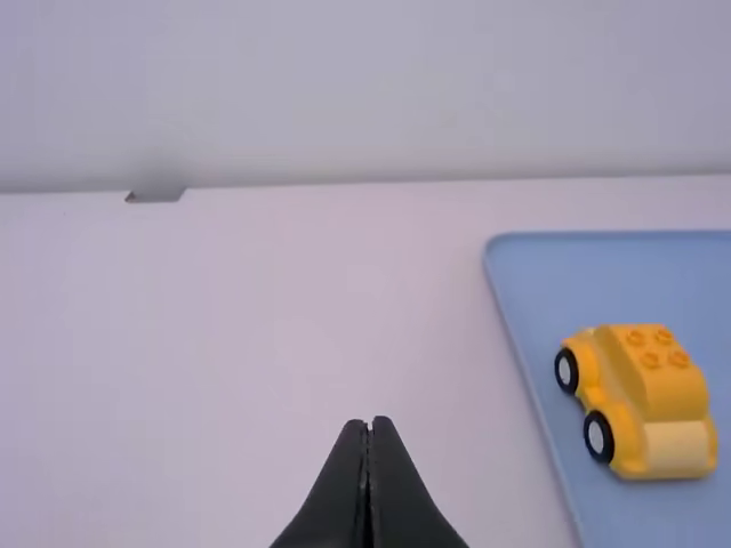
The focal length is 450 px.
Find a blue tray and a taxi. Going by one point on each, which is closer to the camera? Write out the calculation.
Blue tray: pixel (508, 257), depth ≈ 41.6 cm
Taxi: pixel (657, 383), depth ≈ 23.3 cm
Compare the depths: 23.3 < 41.6
Closer: taxi
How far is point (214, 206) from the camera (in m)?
0.506
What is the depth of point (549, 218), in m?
0.473
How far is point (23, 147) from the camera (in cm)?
53.4
